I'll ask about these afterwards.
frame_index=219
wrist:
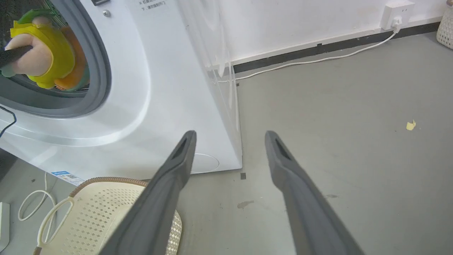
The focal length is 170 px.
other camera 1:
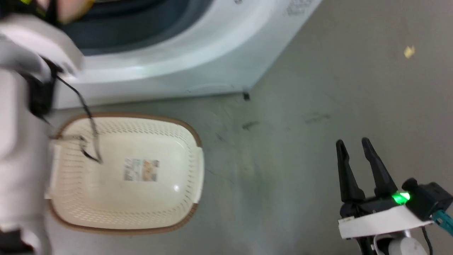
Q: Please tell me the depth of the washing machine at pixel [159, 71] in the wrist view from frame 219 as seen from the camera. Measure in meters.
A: ~0.259 m
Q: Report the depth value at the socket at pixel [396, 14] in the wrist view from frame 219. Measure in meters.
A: ~0.639 m
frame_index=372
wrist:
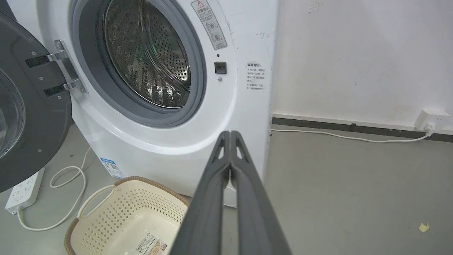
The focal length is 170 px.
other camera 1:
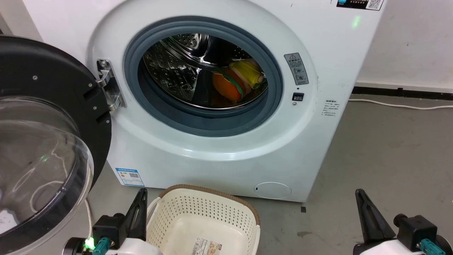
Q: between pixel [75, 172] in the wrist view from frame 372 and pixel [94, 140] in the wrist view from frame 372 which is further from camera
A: pixel [75, 172] in the wrist view from frame 372
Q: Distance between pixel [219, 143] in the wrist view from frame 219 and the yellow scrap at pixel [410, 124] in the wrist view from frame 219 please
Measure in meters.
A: ~0.566 m
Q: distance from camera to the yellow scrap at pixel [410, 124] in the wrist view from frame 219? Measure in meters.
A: ~0.482 m
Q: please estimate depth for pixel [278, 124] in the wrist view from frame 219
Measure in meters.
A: ~0.613 m
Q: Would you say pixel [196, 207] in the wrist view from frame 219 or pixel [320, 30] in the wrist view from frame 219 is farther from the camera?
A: pixel [320, 30] in the wrist view from frame 219
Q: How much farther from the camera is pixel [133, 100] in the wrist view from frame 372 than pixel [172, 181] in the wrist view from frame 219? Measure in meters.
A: 0.441 m
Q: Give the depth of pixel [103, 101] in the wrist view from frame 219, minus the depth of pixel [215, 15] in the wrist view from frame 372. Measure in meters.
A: 0.063 m
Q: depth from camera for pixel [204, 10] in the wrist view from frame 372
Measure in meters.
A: ~0.276 m
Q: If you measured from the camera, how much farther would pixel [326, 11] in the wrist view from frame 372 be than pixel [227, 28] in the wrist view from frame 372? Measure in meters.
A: ~0.344 m
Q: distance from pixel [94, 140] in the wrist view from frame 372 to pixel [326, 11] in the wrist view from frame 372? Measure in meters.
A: ~0.946 m
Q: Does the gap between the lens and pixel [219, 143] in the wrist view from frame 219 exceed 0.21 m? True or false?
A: true
